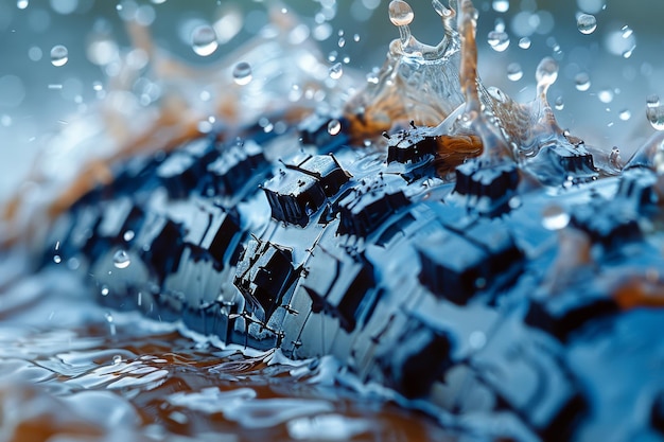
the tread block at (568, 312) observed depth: 7 inches
